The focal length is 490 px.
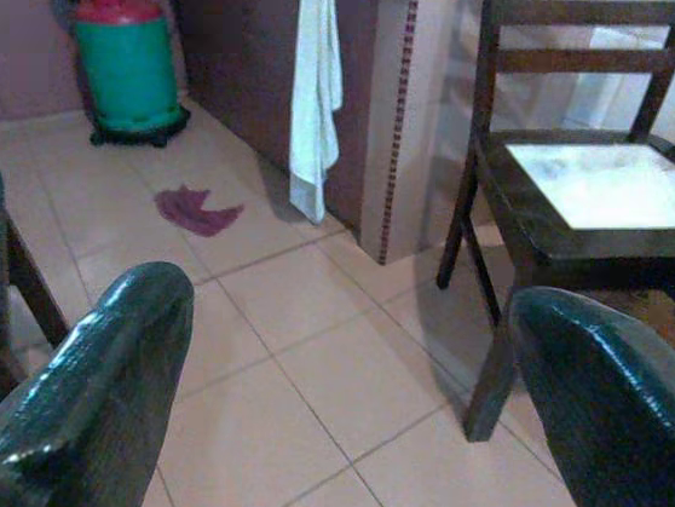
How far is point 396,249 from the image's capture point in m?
1.18

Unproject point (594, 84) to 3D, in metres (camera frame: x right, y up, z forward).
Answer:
(0.611, 0.403, 1.178)

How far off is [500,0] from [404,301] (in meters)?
0.61

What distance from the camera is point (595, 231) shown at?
651 millimetres

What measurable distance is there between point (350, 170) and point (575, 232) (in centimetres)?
61.1

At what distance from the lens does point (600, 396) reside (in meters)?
0.07

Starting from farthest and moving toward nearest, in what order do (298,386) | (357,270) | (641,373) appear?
(357,270)
(298,386)
(641,373)

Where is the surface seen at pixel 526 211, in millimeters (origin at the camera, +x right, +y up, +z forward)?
(263, 58, 685)

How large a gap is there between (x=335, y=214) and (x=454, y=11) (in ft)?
1.85

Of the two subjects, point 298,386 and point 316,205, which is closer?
point 298,386

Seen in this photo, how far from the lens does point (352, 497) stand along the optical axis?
29.78 inches

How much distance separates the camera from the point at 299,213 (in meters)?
1.33

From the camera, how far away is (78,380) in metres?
0.06

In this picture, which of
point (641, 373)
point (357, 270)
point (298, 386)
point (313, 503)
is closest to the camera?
point (641, 373)

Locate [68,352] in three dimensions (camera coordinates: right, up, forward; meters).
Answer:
(-0.037, -0.014, 0.065)

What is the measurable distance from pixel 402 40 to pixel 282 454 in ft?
2.47

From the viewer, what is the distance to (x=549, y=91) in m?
1.18

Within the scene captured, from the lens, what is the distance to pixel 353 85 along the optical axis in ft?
3.38

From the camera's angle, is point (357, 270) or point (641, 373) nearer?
point (641, 373)

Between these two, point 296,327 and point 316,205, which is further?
point 316,205

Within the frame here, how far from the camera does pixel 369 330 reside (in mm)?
1020

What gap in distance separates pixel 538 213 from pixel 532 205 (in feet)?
0.07

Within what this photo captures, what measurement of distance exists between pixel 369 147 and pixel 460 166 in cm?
22.8
